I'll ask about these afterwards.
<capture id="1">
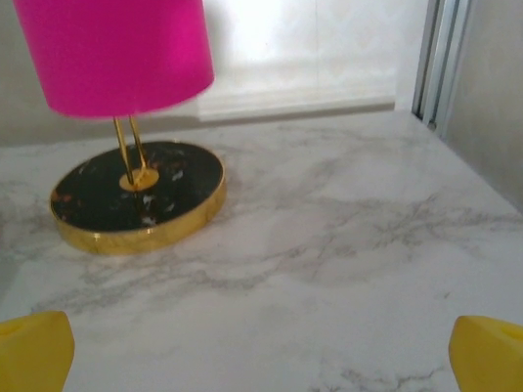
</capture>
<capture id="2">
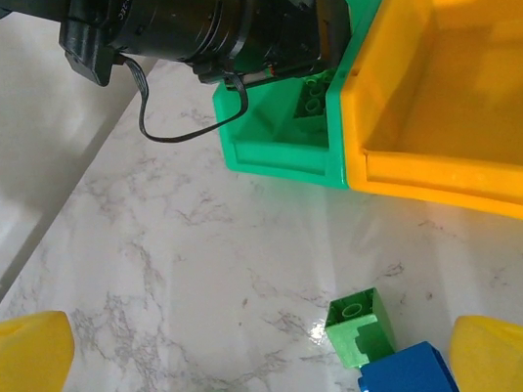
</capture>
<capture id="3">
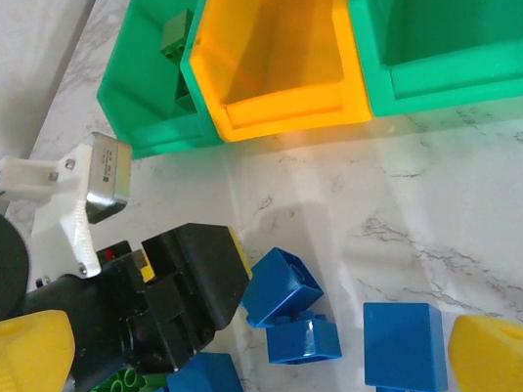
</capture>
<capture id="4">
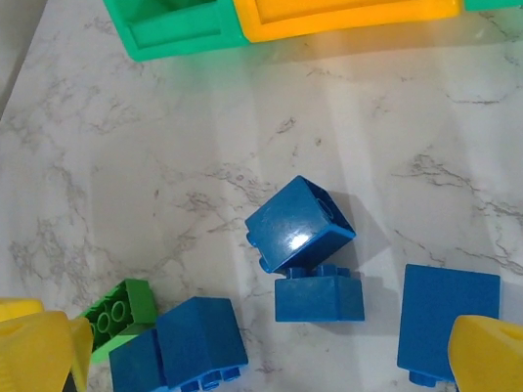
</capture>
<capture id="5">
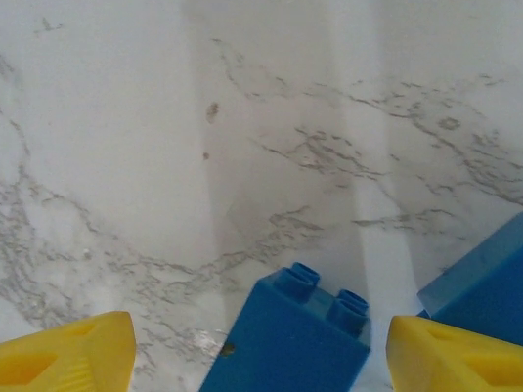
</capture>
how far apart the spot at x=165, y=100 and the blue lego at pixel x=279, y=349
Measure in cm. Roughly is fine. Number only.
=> 10
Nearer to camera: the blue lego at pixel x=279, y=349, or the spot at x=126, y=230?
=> blue lego at pixel x=279, y=349
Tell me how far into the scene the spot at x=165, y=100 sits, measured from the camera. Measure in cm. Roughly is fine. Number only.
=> 15
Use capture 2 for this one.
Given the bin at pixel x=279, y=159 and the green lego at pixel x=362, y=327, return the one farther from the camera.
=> bin
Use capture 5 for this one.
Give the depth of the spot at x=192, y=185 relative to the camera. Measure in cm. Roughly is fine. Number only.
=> 14
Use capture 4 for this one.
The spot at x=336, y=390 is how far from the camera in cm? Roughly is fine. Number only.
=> 18
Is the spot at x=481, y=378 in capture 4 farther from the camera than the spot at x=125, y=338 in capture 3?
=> No.
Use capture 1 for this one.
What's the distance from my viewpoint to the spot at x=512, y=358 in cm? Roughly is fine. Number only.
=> 7
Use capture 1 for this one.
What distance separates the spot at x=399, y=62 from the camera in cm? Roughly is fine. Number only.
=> 50
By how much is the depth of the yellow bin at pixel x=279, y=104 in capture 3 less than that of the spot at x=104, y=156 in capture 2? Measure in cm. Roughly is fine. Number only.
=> 28
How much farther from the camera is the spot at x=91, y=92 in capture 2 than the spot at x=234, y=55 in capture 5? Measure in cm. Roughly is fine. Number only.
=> 46
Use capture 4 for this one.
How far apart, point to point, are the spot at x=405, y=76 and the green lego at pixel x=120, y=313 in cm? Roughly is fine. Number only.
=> 23
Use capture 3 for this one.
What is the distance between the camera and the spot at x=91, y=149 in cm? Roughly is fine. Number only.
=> 20
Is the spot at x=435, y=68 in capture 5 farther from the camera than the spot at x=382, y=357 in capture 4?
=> No.
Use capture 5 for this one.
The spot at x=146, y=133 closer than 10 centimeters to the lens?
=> No.
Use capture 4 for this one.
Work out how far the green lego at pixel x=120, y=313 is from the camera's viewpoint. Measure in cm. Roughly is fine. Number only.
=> 26
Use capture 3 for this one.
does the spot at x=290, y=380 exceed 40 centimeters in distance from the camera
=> No.
